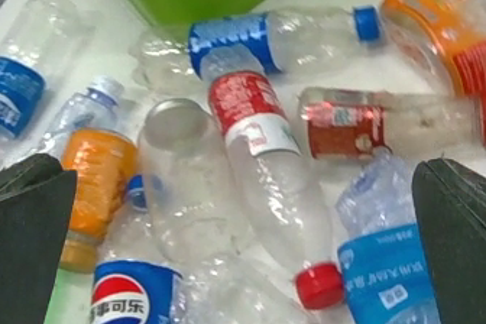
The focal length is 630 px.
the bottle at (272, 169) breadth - 0.052 meters.
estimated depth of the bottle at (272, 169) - 0.444 meters.
